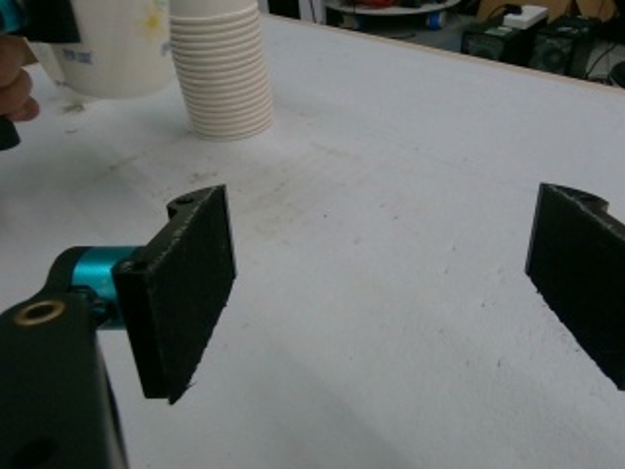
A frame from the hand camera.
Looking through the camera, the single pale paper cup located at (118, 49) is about 0.21 meters away.
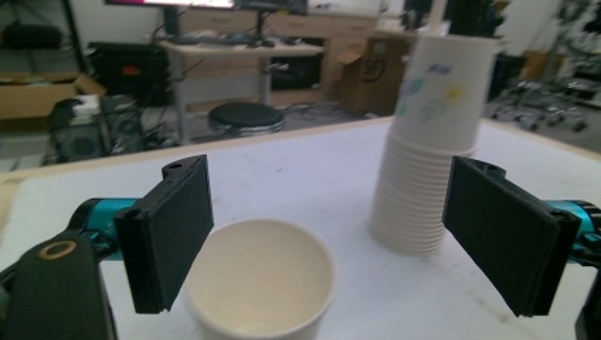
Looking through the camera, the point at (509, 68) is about 3.74 meters away.
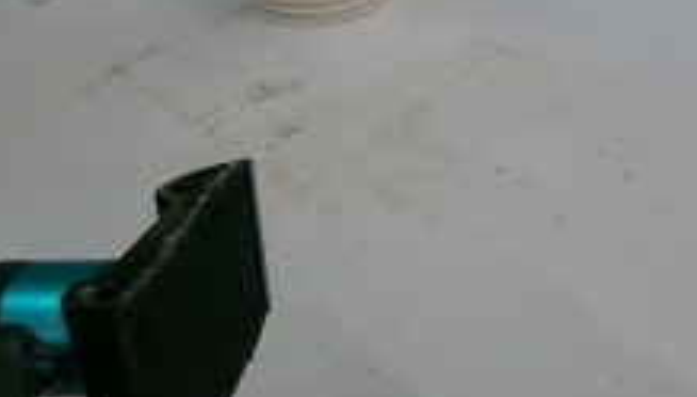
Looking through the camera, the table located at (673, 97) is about 0.26 meters away.
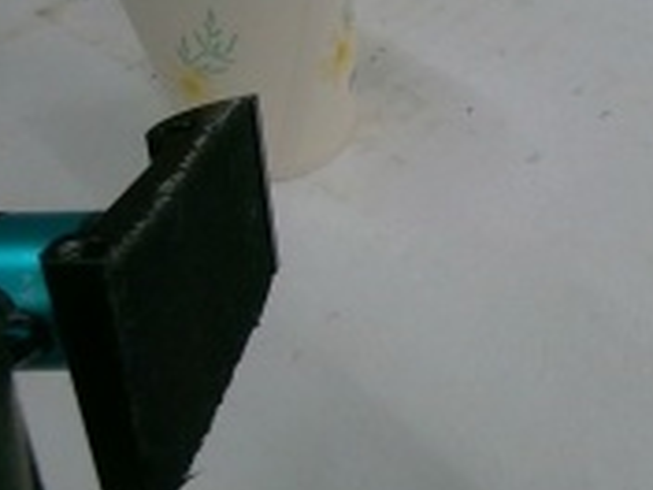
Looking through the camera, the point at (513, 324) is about 0.20 meters away.
